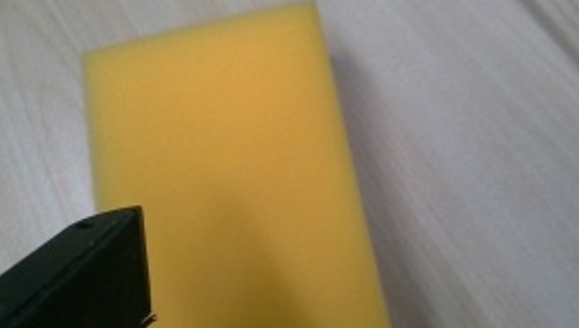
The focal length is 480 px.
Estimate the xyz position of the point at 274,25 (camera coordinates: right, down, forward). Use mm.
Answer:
(-4, -39, 136)

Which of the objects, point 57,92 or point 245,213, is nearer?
point 245,213

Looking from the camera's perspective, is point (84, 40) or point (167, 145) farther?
point (84, 40)

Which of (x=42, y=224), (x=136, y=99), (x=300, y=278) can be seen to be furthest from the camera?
(x=42, y=224)

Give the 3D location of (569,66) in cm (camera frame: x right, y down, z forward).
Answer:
(9.3, -3.2, 15.1)

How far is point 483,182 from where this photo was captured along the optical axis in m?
0.14

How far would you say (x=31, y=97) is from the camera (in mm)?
178

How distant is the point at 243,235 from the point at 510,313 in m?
0.08

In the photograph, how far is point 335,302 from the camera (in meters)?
0.11

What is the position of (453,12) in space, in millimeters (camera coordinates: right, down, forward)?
(57, -53, 163)

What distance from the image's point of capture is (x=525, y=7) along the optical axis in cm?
16.0

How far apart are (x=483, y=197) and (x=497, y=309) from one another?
0.111 feet

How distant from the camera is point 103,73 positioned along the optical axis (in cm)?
14.1

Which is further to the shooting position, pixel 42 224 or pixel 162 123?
pixel 42 224

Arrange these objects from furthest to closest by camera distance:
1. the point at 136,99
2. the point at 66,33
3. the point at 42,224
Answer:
the point at 66,33
the point at 42,224
the point at 136,99

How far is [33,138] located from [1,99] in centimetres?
2.2

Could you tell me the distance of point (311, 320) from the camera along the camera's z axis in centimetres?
11.3

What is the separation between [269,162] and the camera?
0.12 meters

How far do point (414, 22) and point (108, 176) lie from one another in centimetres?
11.1

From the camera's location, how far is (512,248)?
0.14 meters

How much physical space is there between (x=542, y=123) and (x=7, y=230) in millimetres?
180

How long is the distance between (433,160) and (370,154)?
20 mm

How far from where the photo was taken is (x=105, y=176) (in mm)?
132
